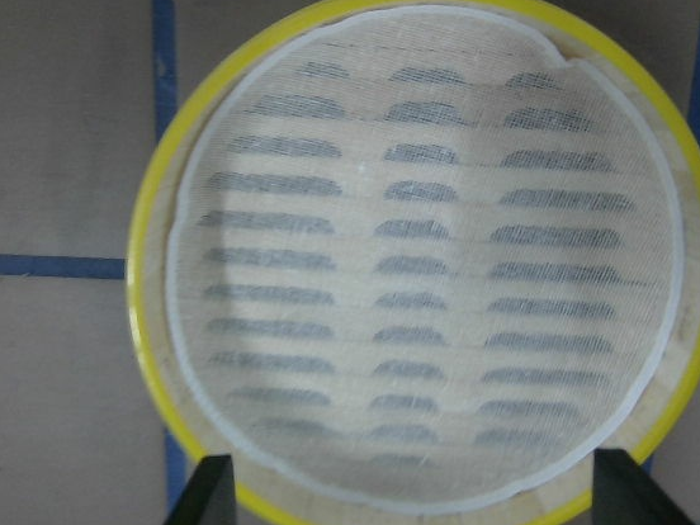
The distance from the camera to point (501, 403) is twenty-seven centimetres.
The depth of point (548, 289) is twenty-six centimetres.
As far as I can tell, point (344, 402) is twenty-seven centimetres from the camera.
The distance from the camera to point (143, 363) is twenty-four centimetres.
Point (108, 324) has a depth from the camera of twenty-nine centimetres.
